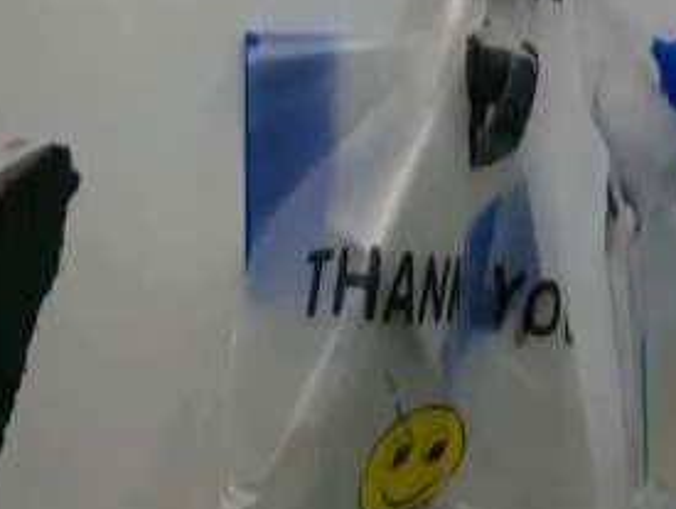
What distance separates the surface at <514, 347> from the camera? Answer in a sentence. The range from the camera to the surface at <514, 347> is 52.2 centimetres.
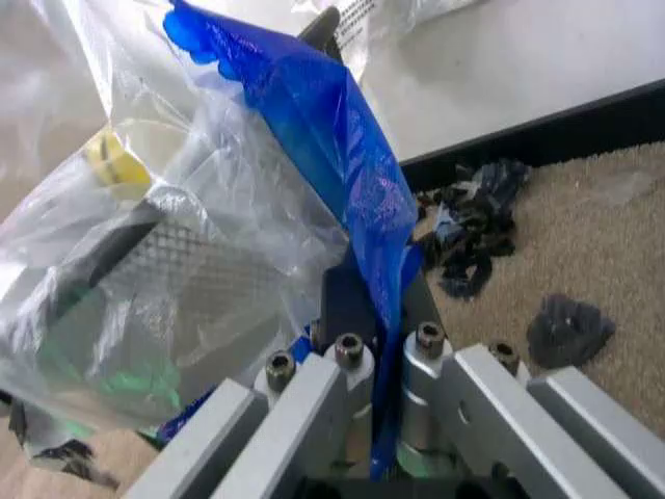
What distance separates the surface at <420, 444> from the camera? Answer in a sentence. The range from the camera to the surface at <420, 444> is 9.8 centimetres.
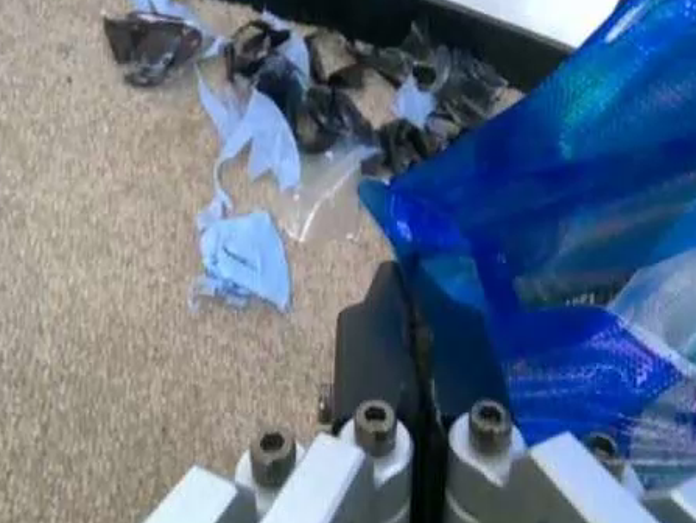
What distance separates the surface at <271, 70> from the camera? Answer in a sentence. The range from the camera to the surface at <271, 70> is 37.8 centimetres.
